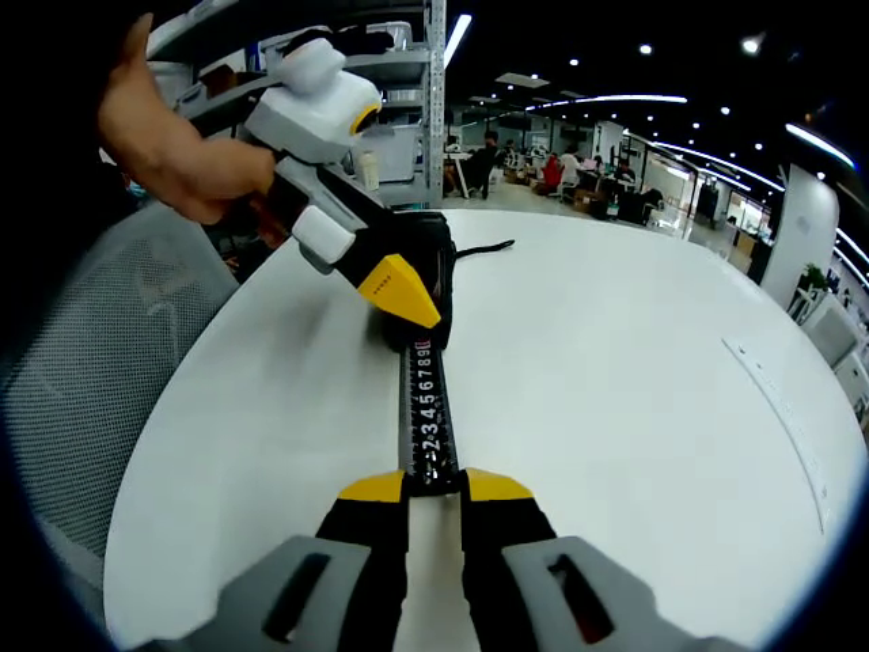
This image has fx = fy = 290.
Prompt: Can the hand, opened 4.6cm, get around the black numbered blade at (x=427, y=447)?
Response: Yes.

